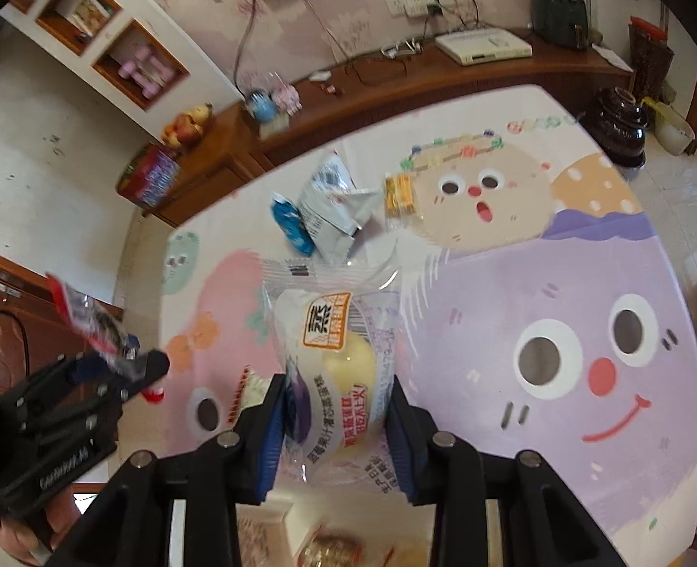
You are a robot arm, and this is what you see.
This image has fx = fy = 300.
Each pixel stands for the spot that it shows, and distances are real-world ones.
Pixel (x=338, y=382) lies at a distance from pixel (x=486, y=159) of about 30.8 cm.
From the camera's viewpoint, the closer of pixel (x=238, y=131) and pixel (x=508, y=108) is pixel (x=508, y=108).
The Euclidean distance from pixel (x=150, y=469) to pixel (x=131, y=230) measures 250.8 cm.
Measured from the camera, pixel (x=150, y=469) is 5.6 cm away.
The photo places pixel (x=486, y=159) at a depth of 29.1 cm.
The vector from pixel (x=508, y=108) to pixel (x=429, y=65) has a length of 80.2 cm.
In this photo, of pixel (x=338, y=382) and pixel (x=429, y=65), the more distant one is pixel (x=429, y=65).
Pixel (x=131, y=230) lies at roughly 187.5 cm from the camera.
